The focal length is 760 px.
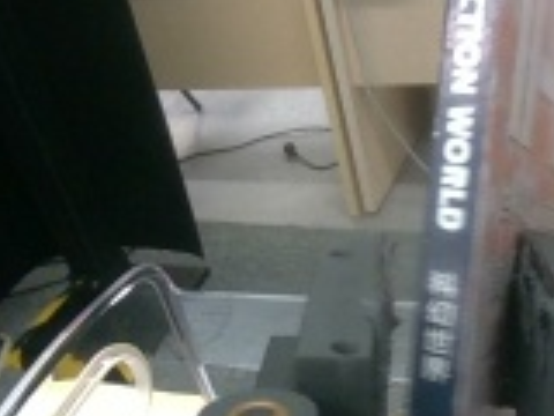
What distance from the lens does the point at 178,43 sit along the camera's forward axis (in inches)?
68.15

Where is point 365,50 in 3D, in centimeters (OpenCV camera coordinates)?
(18.6, -32.1, 154.7)

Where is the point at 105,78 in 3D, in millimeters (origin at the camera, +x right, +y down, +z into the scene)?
(-287, -222, 1366)

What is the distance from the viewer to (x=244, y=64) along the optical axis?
169.1 centimetres

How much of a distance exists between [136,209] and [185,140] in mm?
830

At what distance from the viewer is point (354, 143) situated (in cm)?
167.6

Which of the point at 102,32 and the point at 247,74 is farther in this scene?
the point at 247,74

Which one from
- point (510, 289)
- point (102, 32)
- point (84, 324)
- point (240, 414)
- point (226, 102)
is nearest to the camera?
point (240, 414)

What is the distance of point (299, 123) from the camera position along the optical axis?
222.4 centimetres

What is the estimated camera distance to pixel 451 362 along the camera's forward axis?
3.15 inches

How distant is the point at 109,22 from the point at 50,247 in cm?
58.4

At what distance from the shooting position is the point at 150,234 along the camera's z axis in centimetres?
156.0

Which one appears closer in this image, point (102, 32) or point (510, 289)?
point (510, 289)

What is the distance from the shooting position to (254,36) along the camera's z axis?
1.638 m

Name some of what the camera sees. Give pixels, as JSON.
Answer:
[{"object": "dark-spined magazine", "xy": [448, 36]}]

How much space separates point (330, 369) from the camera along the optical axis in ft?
0.250

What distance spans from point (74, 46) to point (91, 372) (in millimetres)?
1160
